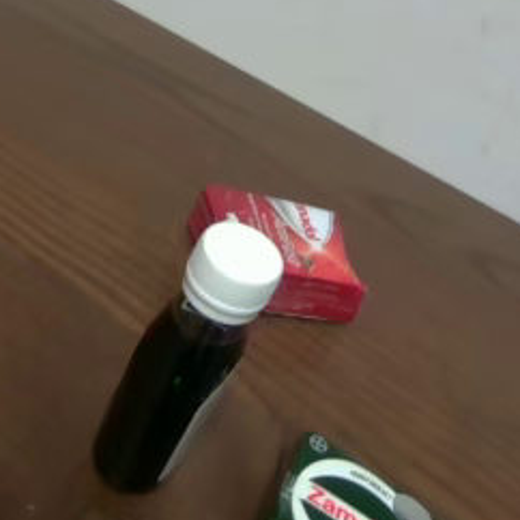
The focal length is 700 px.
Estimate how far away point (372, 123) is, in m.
0.629
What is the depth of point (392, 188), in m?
0.571
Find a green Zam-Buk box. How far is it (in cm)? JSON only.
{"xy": [342, 512], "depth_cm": 26.3}
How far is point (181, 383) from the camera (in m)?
0.235
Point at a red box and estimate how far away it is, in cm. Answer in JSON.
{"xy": [323, 291], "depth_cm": 37.6}
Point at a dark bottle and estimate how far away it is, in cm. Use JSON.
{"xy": [190, 349], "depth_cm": 22.8}
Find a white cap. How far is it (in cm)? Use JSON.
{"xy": [233, 273], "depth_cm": 21.7}
